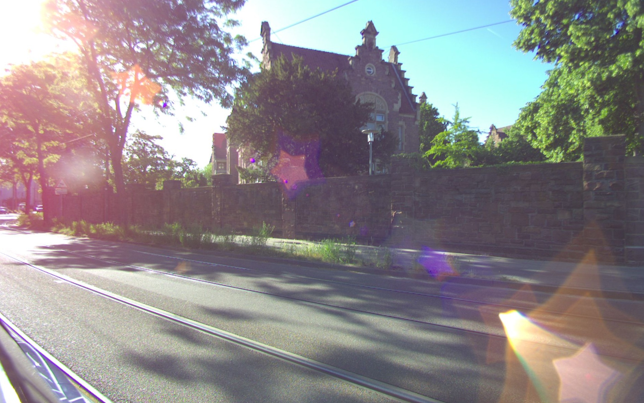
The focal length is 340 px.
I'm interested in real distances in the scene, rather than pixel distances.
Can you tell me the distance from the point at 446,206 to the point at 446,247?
1117mm

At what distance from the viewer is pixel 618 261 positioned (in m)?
7.40

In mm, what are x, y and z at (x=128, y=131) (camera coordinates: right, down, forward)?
(-8731, -3051, 15271)

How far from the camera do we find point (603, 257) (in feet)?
24.8

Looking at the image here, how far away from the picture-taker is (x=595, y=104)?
13.6 m

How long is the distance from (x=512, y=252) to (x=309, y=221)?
6.76 m

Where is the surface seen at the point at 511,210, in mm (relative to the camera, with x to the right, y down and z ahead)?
(4826, 223, 8711)

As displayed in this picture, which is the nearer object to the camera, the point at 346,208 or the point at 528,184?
the point at 528,184

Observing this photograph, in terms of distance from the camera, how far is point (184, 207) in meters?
18.3

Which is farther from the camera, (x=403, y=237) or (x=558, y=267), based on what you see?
(x=403, y=237)

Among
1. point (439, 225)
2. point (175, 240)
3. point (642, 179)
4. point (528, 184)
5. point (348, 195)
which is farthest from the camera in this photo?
point (175, 240)

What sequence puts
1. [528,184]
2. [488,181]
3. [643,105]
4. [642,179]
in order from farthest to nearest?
[643,105], [488,181], [528,184], [642,179]

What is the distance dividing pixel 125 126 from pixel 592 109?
19.1 m

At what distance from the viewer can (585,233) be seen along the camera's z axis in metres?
7.80

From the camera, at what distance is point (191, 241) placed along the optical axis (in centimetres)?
1148

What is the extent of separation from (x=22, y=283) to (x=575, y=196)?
11986 millimetres

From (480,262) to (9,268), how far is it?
1135 centimetres

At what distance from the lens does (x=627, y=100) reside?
1473cm

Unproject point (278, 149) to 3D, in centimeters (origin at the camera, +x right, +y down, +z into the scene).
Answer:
(-257, -303, 2027)

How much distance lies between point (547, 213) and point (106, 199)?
84.9 ft

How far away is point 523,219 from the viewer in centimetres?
858

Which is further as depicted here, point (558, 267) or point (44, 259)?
point (44, 259)

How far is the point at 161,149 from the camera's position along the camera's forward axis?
4415cm
